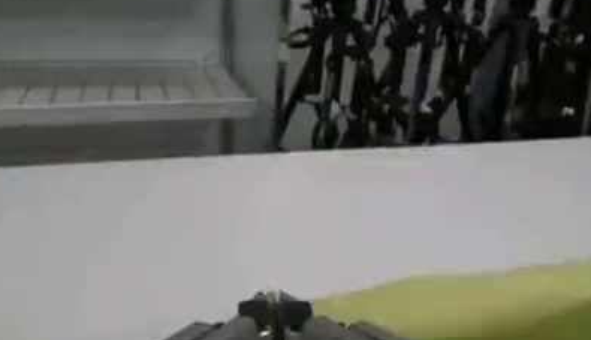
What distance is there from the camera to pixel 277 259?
0.41 meters

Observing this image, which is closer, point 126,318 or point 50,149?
point 126,318

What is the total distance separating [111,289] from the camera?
34.9 cm

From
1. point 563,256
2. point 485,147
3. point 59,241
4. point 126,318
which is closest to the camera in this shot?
point 126,318

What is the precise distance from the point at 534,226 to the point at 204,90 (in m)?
0.78

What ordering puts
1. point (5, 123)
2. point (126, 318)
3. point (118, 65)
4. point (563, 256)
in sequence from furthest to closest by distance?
point (118, 65), point (5, 123), point (563, 256), point (126, 318)

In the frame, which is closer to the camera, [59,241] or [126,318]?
[126,318]

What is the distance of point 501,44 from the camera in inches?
57.94

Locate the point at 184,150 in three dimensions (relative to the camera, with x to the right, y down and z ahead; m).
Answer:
(-0.319, -0.054, 1.384)

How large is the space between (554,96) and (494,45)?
0.22m

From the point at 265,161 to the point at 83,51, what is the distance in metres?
0.89

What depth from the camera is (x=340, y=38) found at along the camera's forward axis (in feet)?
3.92

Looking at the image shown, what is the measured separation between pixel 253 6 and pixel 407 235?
75.0 cm

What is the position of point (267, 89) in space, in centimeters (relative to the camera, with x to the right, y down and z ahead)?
(-6.1, -16.1, 99.7)

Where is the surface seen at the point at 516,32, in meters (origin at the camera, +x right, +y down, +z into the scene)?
(0.583, -0.366, 1.396)

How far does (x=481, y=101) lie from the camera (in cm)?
157.4

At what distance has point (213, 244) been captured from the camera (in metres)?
0.42

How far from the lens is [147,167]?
21.93 inches

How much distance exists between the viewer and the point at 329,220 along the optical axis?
0.48m

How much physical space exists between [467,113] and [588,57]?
35.1 centimetres

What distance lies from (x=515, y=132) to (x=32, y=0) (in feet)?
4.26

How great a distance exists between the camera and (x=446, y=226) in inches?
19.39
